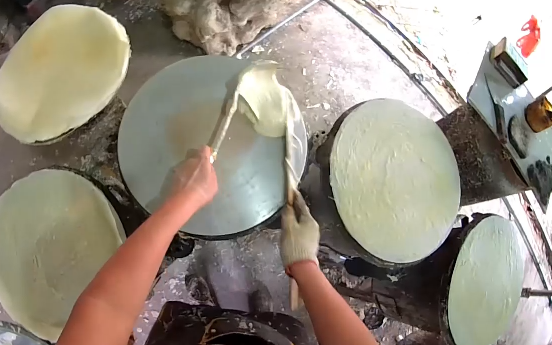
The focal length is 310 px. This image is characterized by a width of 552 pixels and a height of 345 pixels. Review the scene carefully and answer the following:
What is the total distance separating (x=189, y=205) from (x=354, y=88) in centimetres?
151.6

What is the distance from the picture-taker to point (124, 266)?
0.326 meters

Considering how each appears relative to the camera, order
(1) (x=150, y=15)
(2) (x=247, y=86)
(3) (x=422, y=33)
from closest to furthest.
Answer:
(2) (x=247, y=86), (1) (x=150, y=15), (3) (x=422, y=33)

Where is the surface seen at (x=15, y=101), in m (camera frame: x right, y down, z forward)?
(-0.596, -0.164, 0.507)

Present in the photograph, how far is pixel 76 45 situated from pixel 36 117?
19.7cm

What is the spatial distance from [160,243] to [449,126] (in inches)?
41.87

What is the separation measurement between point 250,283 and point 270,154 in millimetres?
923

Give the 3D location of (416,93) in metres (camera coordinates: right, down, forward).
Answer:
(0.948, -0.496, 1.836)

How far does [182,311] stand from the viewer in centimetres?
75.3

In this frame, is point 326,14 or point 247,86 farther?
point 326,14

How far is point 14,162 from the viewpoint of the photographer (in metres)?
1.206

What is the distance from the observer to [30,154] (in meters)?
1.267

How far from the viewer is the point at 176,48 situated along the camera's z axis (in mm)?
1587

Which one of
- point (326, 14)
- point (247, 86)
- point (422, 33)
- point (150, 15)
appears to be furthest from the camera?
point (422, 33)

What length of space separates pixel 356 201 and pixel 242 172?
258 mm

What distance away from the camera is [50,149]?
1.305 m

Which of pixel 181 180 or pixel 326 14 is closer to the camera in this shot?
pixel 181 180

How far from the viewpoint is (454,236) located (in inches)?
29.71

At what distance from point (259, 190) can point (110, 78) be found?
1.336 ft

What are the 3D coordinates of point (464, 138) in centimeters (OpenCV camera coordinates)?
(64.9, -10.3, 89.7)

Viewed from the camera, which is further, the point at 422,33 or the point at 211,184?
the point at 422,33

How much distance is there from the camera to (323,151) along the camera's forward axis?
0.673 meters

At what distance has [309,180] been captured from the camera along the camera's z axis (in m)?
0.912
